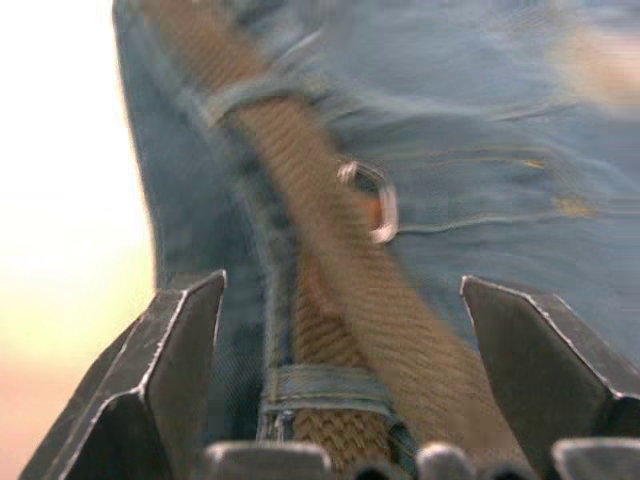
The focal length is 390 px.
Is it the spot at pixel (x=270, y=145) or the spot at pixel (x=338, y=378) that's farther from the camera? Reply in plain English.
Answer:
Between the spot at pixel (x=270, y=145) and the spot at pixel (x=338, y=378), the object deeper in the scene is the spot at pixel (x=270, y=145).
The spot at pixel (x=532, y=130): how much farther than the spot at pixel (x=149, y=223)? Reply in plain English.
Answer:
The camera's distance to the spot at pixel (x=532, y=130) is greater than its distance to the spot at pixel (x=149, y=223) by 60 mm.
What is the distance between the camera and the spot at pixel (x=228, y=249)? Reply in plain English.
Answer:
The spot at pixel (x=228, y=249) is at a depth of 159 mm.
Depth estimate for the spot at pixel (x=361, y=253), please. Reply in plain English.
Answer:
The spot at pixel (x=361, y=253) appears at a camera distance of 150 mm.
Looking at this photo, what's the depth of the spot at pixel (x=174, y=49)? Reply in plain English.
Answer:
The camera is separated from the spot at pixel (x=174, y=49) by 189 mm.
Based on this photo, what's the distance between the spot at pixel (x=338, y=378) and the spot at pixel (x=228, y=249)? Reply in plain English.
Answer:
Going straight from the spot at pixel (x=338, y=378) to the spot at pixel (x=228, y=249) covers 67 mm.
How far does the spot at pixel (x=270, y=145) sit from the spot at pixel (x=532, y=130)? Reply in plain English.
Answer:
From the spot at pixel (x=532, y=130) to the spot at pixel (x=270, y=145) it is 165 mm.
